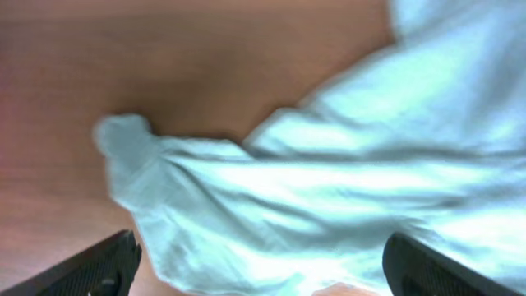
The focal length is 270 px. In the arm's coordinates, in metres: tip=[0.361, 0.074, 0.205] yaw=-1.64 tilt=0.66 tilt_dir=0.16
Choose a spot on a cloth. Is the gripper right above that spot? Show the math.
Cloth: at (269, 215)
Spot straight below the gripper: (293, 218)
Gap right in the image ≈ -0.028 m
Gap up in the image ≈ 0.003 m
Image right, in the arm's axes = (cos(yaw), sin(yaw)) = (cos(-1.64), sin(-1.64)) = (-0.069, -0.998)
Image up, in the arm's axes = (-sin(yaw), cos(yaw)) = (0.998, -0.069)
Move = gap right * image right + gap up * image up = -0.028 * (-0.069, -0.998) + 0.003 * (0.998, -0.069) = (0.005, 0.028) m
Target = tip + move = (0.361, 0.074) + (0.005, 0.028) = (0.366, 0.102) m
Distance to move = sqrt(0.005^2 + 0.028^2) = 0.028 m
Lined up (within 0.02 m)? 0.028 >= 0.02, so no
